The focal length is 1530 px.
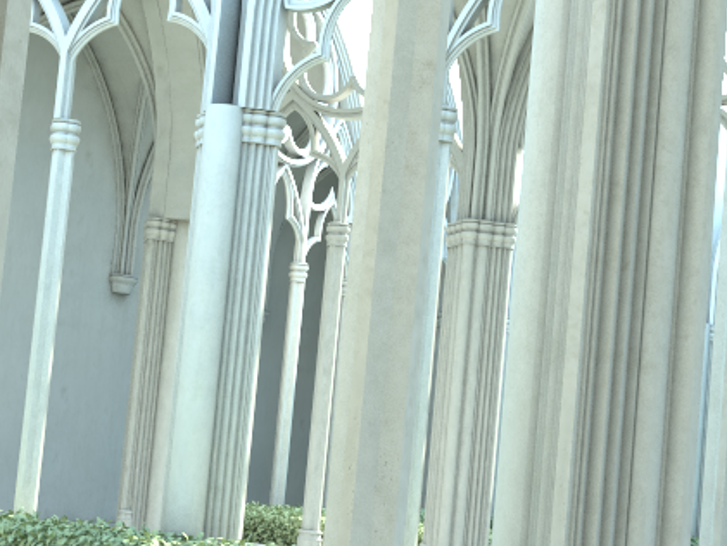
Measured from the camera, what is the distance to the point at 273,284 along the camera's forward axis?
2740 centimetres

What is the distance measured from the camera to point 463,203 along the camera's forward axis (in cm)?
1568

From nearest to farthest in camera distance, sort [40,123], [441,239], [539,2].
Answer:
[539,2] < [441,239] < [40,123]

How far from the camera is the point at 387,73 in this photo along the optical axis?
3676mm

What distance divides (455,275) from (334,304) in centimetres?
148

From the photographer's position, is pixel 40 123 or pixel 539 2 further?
pixel 40 123

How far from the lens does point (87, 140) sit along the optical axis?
22.7m

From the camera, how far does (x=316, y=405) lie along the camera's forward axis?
16.1 metres

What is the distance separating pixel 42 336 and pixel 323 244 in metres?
17.0

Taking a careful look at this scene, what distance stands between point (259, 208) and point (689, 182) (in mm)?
6550

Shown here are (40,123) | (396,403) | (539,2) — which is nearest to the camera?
(396,403)

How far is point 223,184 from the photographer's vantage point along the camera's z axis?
36.8ft

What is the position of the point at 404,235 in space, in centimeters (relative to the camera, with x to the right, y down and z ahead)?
(10, -9, 365)

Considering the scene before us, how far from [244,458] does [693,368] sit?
653 cm

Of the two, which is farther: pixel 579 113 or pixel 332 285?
pixel 332 285

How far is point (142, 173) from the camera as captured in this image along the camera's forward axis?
23.4 metres

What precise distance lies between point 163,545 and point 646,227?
6293mm

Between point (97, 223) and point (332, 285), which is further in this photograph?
point (97, 223)

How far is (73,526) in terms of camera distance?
10.7 m

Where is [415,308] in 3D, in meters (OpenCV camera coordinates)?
(0.12, 0.08, 3.64)

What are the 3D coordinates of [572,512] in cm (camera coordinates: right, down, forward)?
(66, 75, 480)

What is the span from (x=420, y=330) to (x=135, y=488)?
13591 millimetres

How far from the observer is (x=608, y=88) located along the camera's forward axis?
4.97 meters
